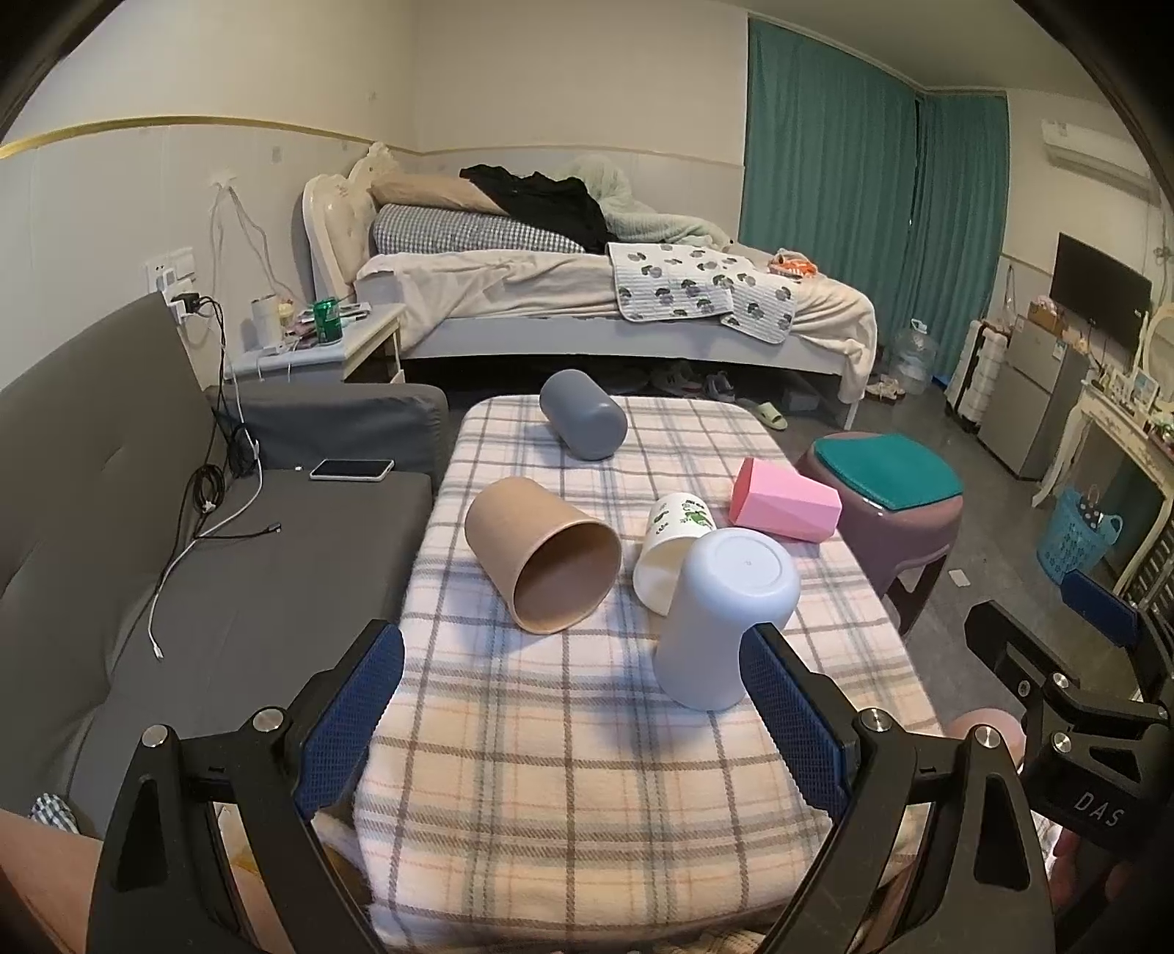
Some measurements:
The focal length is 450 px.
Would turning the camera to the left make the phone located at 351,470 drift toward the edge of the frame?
no

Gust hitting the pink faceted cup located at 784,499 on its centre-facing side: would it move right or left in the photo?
right

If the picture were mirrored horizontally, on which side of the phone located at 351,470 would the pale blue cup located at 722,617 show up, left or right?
left

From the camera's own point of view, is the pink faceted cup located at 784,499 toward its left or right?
right

